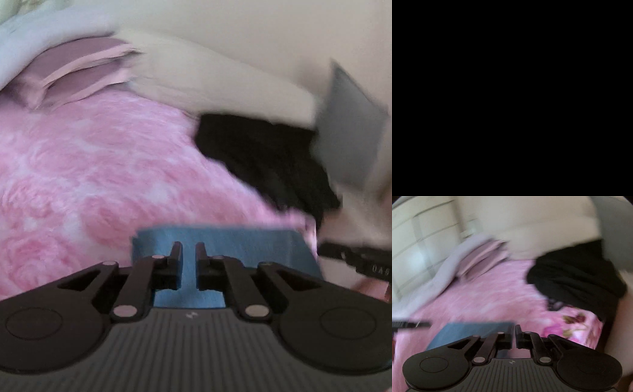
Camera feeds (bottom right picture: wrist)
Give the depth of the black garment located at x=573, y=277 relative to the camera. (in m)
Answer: 0.270 meters.
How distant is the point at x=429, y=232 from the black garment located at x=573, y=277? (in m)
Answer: 2.207 meters.
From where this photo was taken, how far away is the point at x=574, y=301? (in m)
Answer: 0.256 meters.
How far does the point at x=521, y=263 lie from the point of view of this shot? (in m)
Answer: 0.719 meters.
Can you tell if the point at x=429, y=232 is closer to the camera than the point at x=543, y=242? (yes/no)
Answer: No.
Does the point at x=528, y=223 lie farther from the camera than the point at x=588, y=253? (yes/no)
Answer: Yes.
